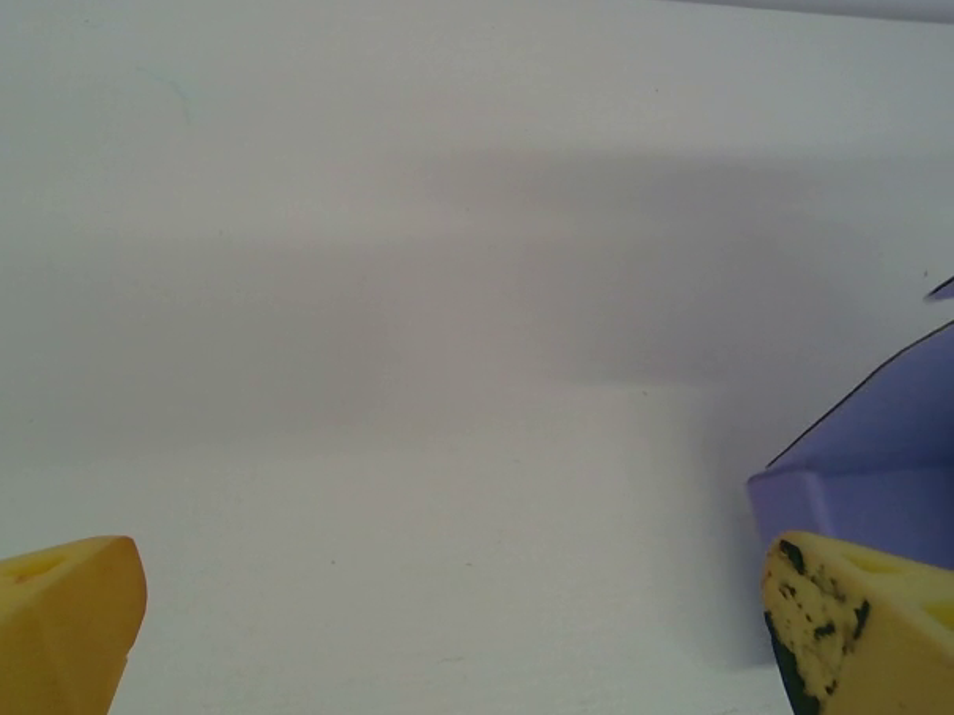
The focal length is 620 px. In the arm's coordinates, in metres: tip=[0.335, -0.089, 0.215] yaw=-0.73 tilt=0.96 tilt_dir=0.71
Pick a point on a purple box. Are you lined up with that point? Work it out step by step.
Purple box: at (882, 509)
Where the gripper would land, going straight down: (369, 628)
Gap right in the picture ≈ 0.260 m
Gap up in the picture ≈ 0.058 m
Picture right, in the arm's axes = (cos(yaw), sin(yaw)) = (cos(-0.73), sin(-0.73)) = (0.745, -0.667)
Picture up, in the arm's axes = (-sin(yaw), cos(yaw)) = (0.667, 0.745)
Move = gap right * picture right + gap up * picture up = 0.260 * (0.745, -0.667) + 0.058 * (0.667, 0.745) = (0.232, -0.130) m
Target = tip + move = (0.335, -0.089) + (0.232, -0.130) = (0.567, -0.219) m
Length of the move = sqrt(0.232^2 + (-0.130)^2) = 0.266 m
Lined up (within 0.02 m)? 0.266 >= 0.02, so no
